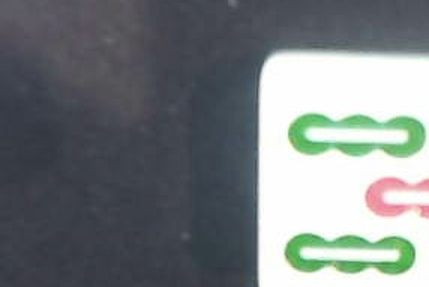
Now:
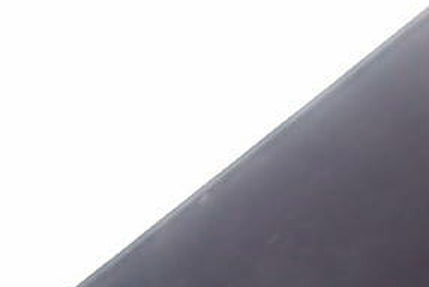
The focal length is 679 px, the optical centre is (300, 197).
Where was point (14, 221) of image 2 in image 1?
out of view
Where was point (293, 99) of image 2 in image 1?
out of view
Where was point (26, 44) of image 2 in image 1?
out of view
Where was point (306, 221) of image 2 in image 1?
out of view
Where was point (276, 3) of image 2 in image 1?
out of view
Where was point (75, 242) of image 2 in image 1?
out of view
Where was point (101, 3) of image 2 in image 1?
out of view
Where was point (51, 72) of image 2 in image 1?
out of view
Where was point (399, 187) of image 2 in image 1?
out of view
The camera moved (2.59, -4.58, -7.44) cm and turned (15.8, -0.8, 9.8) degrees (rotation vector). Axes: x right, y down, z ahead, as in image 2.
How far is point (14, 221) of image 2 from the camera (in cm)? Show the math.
In image 1: out of view, so can't triangulate
Estimated depth ≈ 18.3 cm
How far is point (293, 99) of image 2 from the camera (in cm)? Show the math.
In image 1: out of view, so can't triangulate
Estimated depth ≈ 18.6 cm
